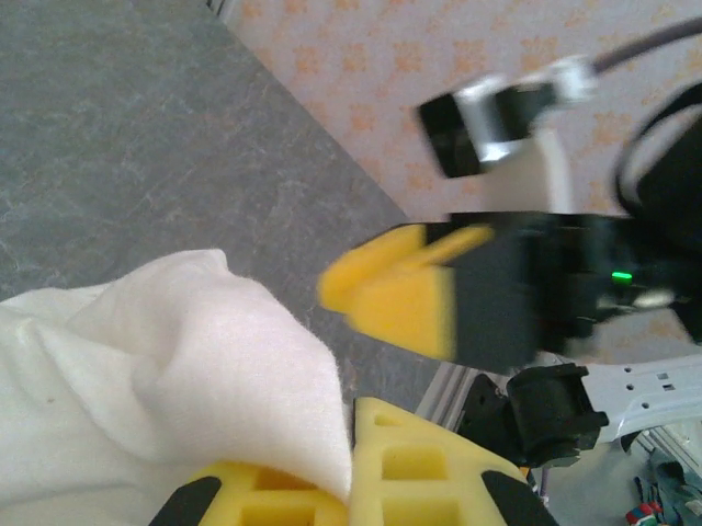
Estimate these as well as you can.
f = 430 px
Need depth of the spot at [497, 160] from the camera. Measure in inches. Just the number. 7.6
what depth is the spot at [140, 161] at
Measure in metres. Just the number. 0.455
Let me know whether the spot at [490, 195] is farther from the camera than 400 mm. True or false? false
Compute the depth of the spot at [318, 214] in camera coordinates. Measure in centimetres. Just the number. 57.6
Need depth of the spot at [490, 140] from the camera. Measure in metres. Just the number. 0.189
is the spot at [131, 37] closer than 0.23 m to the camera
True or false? false
